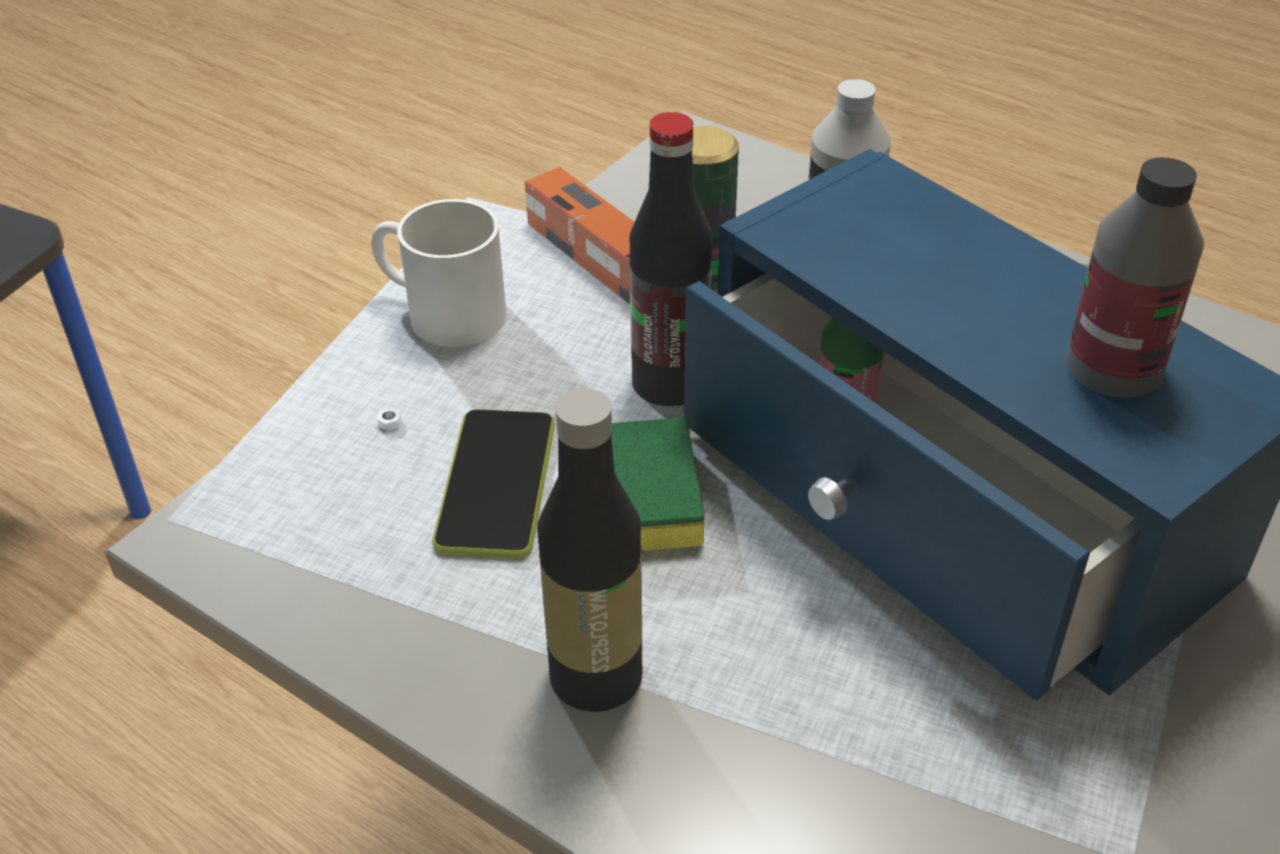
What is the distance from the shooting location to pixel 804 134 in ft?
8.698

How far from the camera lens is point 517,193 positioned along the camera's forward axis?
8.266ft

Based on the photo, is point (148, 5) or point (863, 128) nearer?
point (863, 128)

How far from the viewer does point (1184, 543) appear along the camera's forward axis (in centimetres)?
84.5

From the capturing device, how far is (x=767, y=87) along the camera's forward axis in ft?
9.106

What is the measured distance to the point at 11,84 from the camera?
2.809 m

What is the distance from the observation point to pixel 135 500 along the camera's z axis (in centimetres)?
193.3

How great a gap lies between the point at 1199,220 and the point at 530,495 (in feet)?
5.847

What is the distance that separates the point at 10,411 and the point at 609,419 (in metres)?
1.621

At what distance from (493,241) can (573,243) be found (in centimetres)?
12.6

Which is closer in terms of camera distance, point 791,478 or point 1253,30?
point 791,478

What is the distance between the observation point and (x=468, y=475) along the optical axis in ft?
3.449

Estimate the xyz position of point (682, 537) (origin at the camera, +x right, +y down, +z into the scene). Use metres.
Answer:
(0.029, 0.076, 1.000)

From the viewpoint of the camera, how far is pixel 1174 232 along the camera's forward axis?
0.808m

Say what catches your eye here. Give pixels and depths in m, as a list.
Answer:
- sponge (660, 481): 1.013 m

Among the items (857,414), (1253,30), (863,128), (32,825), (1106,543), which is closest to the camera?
(1106,543)

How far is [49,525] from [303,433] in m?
1.017

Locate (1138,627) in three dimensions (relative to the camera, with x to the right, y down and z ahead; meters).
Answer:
(0.301, 0.121, 0.875)
